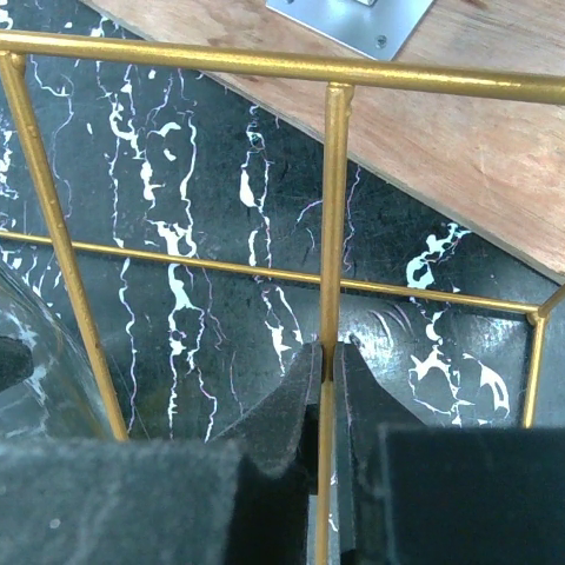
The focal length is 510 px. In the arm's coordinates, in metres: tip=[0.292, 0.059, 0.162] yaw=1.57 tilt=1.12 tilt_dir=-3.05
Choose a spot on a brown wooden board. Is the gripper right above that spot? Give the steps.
Brown wooden board: at (538, 171)
Where the gripper would land: (371, 380)
Gap right in the picture: about 0.101 m
Gap up in the picture: about 0.114 m
Picture right, in the arm's axes = (cos(yaw), sin(yaw)) = (cos(1.57), sin(1.57)) = (0.001, 1.000)
Picture up, in the arm's axes = (-sin(yaw), cos(yaw)) = (-1.000, 0.001)
Move = gap right * picture right + gap up * picture up = 0.101 * (0.001, 1.000) + 0.114 * (-1.000, 0.001) = (-0.114, 0.101) m
Goal = tip + move = (0.292, 0.059) + (-0.114, 0.101) = (0.178, 0.160) m
Distance to move = sqrt((-0.114)^2 + 0.101^2) = 0.152 m
Lined up (within 0.02 m)? 0.152 >= 0.02, so no
